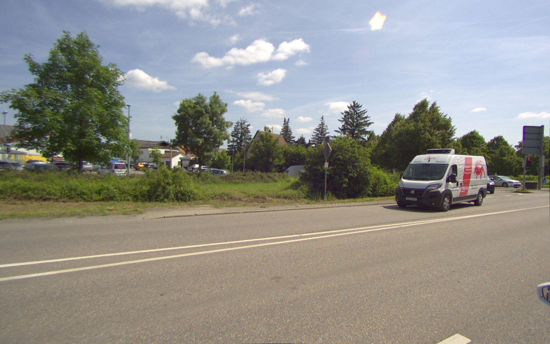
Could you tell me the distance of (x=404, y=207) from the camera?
12.0 m

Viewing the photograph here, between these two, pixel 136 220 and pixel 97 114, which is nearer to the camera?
pixel 136 220

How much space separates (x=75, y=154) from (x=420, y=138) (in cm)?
3180

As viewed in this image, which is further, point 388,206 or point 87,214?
point 388,206

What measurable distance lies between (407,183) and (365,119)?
190 feet

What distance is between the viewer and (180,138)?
25530 millimetres

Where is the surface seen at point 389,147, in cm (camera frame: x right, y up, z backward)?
(1344, 308, -3373)

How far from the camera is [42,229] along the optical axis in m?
6.63

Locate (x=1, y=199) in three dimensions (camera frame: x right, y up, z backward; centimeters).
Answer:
(-1098, -99, -1124)

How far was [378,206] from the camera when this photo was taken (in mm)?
12270

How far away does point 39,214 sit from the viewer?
8624 millimetres

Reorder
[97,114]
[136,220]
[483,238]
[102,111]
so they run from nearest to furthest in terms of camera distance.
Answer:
[483,238] < [136,220] < [102,111] < [97,114]

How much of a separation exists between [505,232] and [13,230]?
12.2 meters

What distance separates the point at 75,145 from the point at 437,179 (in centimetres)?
2166

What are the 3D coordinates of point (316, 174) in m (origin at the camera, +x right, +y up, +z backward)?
(2.98, 0.00, -21.52)

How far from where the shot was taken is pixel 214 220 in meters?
8.31

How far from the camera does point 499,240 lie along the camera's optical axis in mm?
6396

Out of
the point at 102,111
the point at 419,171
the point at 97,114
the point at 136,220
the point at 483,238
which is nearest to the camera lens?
the point at 483,238

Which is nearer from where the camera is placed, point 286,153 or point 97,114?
point 97,114

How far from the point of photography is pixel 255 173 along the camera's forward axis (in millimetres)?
30462

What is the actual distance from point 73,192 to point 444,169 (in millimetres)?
17124

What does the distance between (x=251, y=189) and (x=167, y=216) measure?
1034cm

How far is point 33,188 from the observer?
12169 mm
